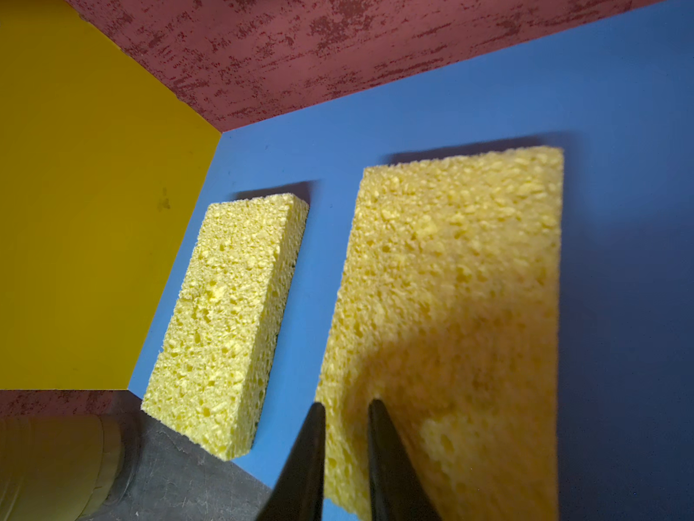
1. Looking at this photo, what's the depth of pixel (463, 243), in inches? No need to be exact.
around 4 in
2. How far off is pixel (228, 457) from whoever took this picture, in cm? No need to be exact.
around 13 cm
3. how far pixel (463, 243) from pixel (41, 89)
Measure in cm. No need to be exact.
around 23 cm
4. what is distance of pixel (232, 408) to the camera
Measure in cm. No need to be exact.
around 13 cm
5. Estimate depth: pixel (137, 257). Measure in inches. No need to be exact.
around 8 in
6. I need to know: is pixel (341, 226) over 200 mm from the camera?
no
